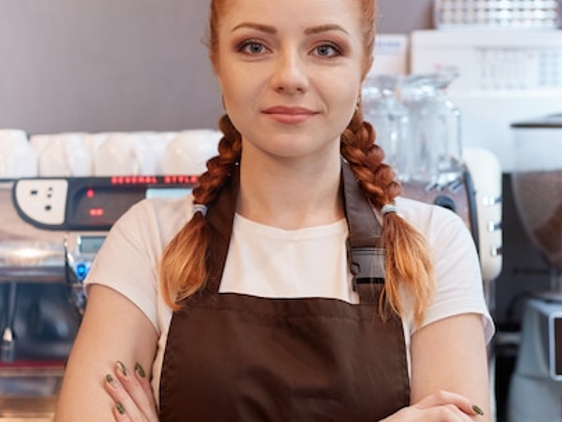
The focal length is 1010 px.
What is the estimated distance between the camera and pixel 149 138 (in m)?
2.35

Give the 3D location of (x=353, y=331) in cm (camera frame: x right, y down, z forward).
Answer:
(11, 18, 152)

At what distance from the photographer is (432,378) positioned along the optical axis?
149 cm

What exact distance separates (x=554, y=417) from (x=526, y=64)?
36.1 inches

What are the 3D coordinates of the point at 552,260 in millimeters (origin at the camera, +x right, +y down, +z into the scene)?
(697, 126, 2548)

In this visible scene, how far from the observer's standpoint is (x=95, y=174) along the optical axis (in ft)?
7.56

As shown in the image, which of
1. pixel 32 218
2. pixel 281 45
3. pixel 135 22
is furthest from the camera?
pixel 135 22

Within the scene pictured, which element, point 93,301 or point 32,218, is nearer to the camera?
point 93,301

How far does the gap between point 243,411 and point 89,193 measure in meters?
0.82

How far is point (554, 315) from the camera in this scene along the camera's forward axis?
2.30m

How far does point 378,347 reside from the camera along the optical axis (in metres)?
1.52

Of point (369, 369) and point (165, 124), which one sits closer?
point (369, 369)

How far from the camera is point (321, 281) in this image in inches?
61.6

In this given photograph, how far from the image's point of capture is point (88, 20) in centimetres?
277

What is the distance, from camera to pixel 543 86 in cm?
263

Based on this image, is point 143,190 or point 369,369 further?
point 143,190

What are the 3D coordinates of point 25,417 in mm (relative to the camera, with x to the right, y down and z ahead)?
(-540, 436, 2157)

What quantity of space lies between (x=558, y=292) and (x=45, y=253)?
1.26 meters

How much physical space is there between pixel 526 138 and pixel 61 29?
4.21ft

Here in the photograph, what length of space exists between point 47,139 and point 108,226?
1.12 feet

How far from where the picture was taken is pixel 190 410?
1.51 metres

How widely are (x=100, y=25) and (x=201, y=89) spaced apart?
12.7 inches

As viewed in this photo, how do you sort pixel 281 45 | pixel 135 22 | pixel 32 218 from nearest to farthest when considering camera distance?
pixel 281 45 → pixel 32 218 → pixel 135 22
